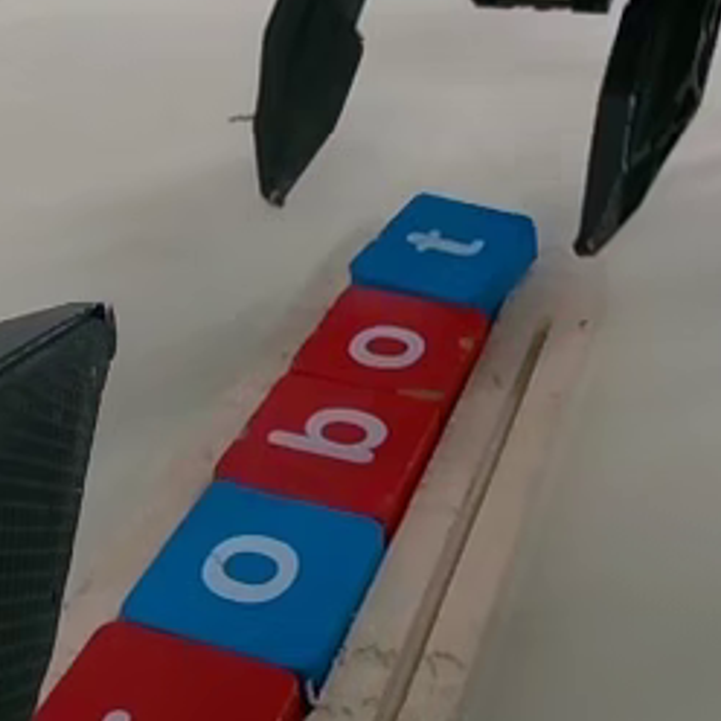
The blue block near (263, 577) is roughly 33 mm across.
The estimated depth of the blue block near (263, 577) from the camera is 179 mm.
